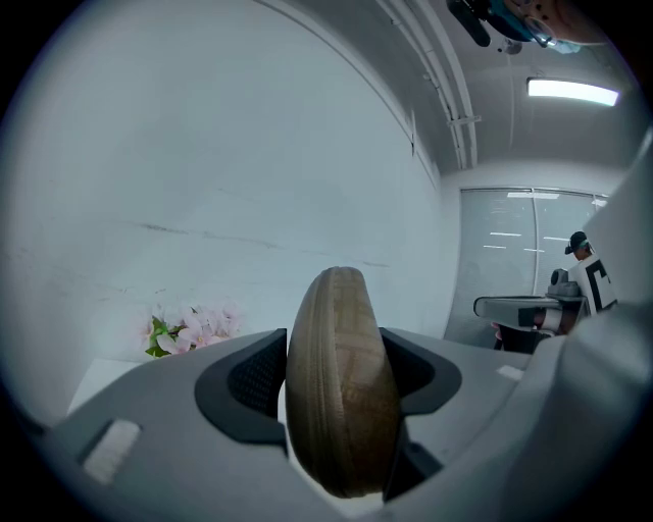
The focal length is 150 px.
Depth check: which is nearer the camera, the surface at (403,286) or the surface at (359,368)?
The surface at (359,368).
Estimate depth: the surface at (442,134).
About 168.6 cm.
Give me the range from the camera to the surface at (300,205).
About 43.1 cm.
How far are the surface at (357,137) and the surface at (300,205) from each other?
About 44.9 cm.
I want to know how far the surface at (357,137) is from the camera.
About 56.0 cm.
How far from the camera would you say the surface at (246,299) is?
About 35.4 cm.
